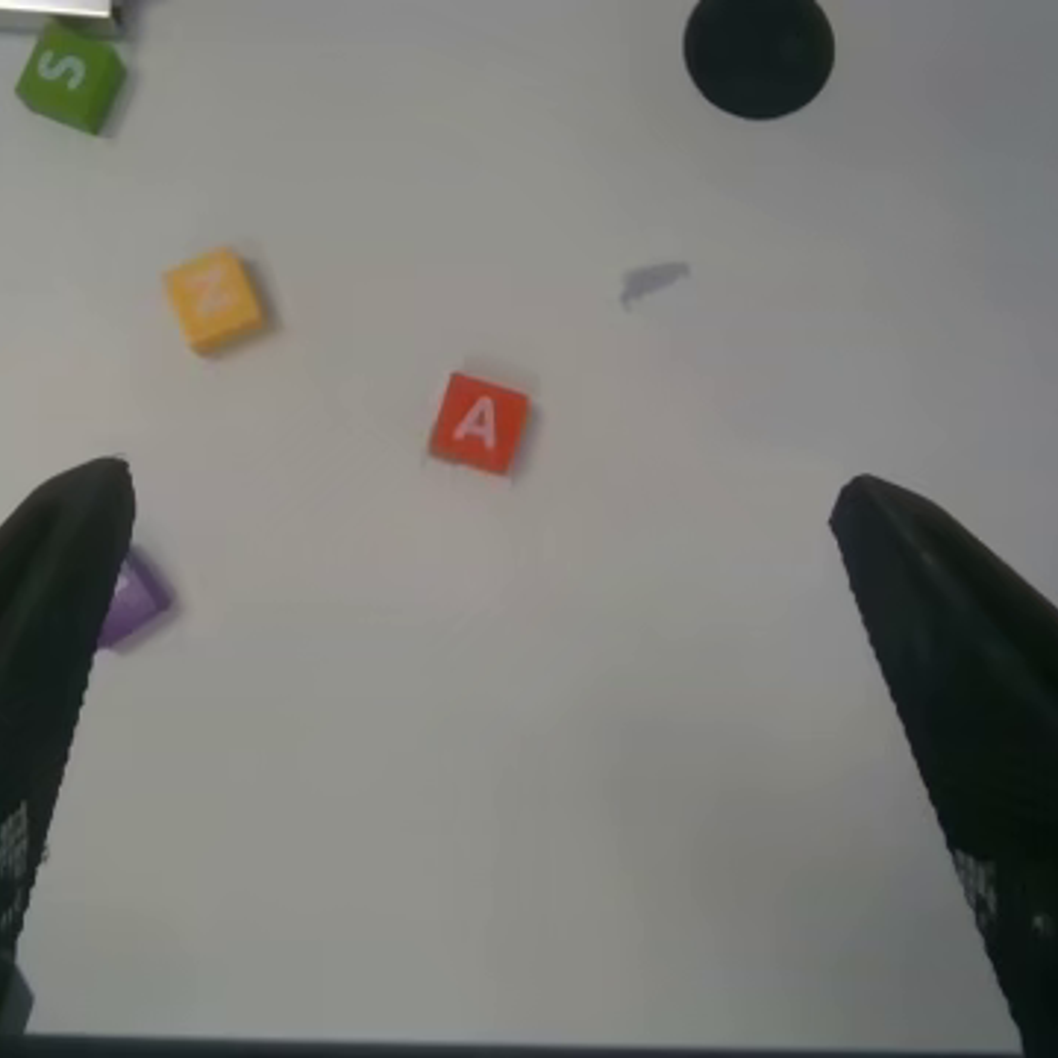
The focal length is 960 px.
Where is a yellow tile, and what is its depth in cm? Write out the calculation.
Position in the image: (210, 283)
Endpoints: (196, 259), (232, 339)
Apparent size = √((232 - 196)² + (339 - 259)²) = 88 px
Physical size ≈ 3.3 cm
Distance from the camera = focal length · physical size / apparent size = 960 · 3.3 / 88 = 36.0 cm
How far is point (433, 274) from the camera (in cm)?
36.5
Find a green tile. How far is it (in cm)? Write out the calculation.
Position in the image: (72, 74)
Endpoints: (31, 56), (115, 98)
Apparent size = √((115 - 31)² + (98 - 56)²) = 94 px
Physical size ≈ 3.3 cm
Distance from the camera = focal length · physical size / apparent size = 960 · 3.3 / 94 = 33.7 cm
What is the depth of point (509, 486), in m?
0.360
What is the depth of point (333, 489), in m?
0.360
